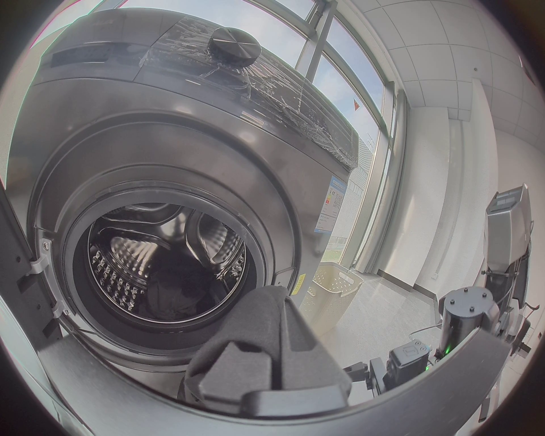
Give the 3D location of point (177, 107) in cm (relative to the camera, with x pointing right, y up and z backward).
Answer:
(-9.3, 10.9, -10.8)

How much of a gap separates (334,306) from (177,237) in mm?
708

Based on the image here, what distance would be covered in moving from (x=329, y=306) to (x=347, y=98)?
5.751ft

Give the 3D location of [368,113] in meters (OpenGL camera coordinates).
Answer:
(1.179, 1.282, -1.367)

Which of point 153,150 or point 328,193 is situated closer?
point 153,150

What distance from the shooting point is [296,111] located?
0.169 meters

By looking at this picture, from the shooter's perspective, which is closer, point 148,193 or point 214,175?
point 148,193

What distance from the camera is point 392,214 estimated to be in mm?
1766

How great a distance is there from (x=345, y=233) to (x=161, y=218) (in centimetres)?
183.8

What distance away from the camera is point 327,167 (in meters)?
0.241

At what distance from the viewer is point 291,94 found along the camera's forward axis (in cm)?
16.1

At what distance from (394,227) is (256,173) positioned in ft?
7.776

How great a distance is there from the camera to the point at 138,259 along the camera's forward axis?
0.330 metres

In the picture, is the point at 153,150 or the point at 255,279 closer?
the point at 153,150

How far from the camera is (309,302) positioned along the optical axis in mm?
594

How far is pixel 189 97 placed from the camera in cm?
11.0

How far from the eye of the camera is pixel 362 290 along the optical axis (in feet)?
4.360

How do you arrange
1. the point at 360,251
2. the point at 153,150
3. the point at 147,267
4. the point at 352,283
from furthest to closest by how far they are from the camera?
the point at 360,251 > the point at 352,283 > the point at 147,267 > the point at 153,150

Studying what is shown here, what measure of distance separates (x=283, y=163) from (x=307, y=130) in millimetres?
62

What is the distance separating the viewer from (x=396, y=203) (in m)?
1.730

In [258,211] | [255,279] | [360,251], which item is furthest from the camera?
[360,251]

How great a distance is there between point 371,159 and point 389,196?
0.563 meters

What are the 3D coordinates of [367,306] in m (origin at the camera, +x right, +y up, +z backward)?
(0.850, -0.789, -1.046)
